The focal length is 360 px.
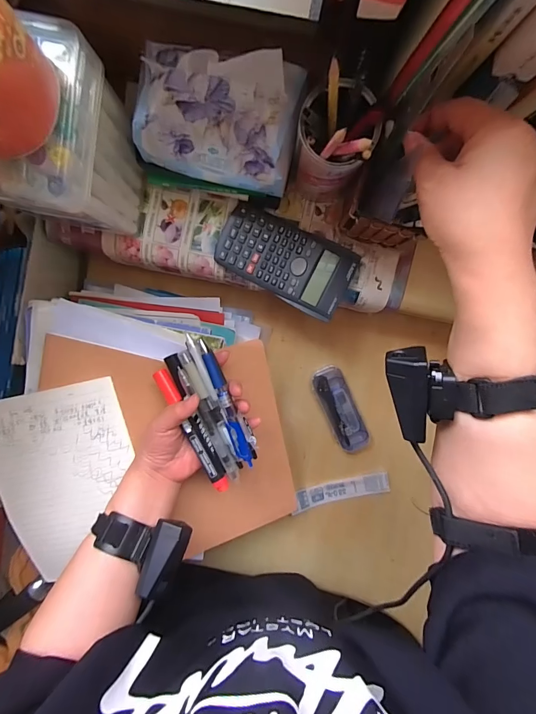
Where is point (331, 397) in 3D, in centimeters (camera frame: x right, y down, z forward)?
(8.9, 5.7, 51.1)

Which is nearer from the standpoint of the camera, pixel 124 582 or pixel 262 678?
pixel 262 678

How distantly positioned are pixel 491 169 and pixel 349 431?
14.69 inches

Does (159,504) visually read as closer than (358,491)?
Yes

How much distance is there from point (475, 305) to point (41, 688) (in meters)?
0.40

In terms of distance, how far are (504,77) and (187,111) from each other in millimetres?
233

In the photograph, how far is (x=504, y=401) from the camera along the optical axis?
0.24m

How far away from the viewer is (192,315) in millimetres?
472

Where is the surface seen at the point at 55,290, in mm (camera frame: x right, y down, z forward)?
(-280, -87, 476)

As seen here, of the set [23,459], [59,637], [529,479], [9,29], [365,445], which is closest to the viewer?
[9,29]

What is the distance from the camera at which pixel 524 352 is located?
0.23 meters

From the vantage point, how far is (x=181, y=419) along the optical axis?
1.198 feet

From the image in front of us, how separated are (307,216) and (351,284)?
0.302ft

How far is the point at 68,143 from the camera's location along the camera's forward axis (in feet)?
0.86

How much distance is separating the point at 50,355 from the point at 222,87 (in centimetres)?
32.3

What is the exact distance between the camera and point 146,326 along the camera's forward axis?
0.43m

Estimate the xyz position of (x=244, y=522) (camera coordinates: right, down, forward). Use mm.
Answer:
(-32, 219, 479)

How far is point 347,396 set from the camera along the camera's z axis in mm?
513

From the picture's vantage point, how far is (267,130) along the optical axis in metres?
0.29

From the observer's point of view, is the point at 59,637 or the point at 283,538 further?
the point at 283,538

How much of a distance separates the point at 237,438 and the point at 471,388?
0.23 meters

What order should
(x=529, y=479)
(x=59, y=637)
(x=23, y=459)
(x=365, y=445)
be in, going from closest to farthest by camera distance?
(x=529, y=479) < (x=59, y=637) < (x=23, y=459) < (x=365, y=445)

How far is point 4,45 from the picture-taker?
0.19 metres
